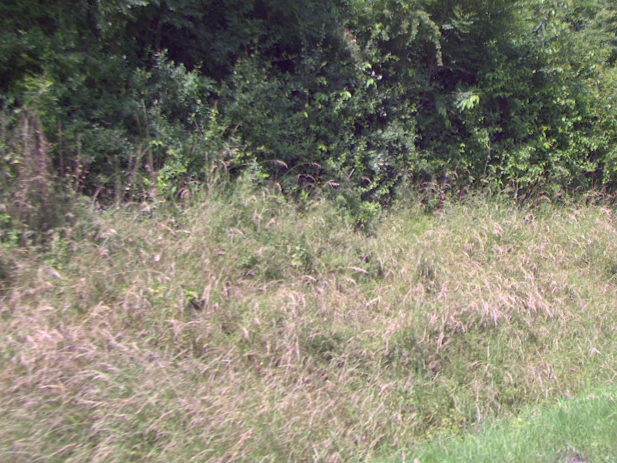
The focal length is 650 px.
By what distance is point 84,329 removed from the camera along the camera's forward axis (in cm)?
493

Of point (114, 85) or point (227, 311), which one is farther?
point (114, 85)

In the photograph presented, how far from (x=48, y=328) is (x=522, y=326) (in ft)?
16.6

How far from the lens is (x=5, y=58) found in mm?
6672

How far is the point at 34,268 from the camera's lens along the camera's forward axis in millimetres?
5280

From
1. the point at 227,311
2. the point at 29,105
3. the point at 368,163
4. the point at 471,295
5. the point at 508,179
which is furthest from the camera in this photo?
the point at 508,179

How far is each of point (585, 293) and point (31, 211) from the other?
6.70 meters

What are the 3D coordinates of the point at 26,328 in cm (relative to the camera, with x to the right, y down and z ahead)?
(-202, 67, 482)

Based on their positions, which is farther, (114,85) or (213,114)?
(213,114)

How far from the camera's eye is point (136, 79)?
7.42m

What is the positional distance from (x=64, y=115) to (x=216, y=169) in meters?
1.69

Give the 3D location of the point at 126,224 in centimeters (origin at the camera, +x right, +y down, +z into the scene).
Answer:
(-172, -7, 629)

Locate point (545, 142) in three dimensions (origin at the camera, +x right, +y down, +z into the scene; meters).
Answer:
(4.21, -1.53, 11.18)

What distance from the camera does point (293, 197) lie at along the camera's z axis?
333 inches

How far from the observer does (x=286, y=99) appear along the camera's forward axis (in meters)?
8.52

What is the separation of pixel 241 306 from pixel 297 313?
0.47 meters

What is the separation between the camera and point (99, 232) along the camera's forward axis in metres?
5.45

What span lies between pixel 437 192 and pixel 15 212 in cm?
686

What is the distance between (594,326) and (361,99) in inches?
167

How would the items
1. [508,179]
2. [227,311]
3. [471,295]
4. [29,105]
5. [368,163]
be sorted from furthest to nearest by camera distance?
[508,179]
[368,163]
[471,295]
[29,105]
[227,311]

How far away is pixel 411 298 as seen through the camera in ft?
22.6

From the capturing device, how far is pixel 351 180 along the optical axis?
29.3ft

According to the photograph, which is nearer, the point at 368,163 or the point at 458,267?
the point at 458,267
